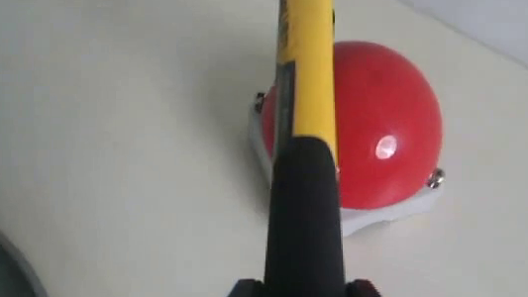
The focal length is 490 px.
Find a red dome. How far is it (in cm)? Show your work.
Position in the image: (387, 110)
Opposite edges: (385, 47), (392, 203)
Size in pixels = √((392 - 385)² + (203 - 47)²) = 156 px
Actual size ≈ 7.4 cm
Depth = focal length × actual size / size in pixels = 490 × 7.4 / 156 = 23.2 cm
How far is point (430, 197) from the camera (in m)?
0.286
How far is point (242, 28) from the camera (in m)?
0.333
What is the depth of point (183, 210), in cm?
26.2
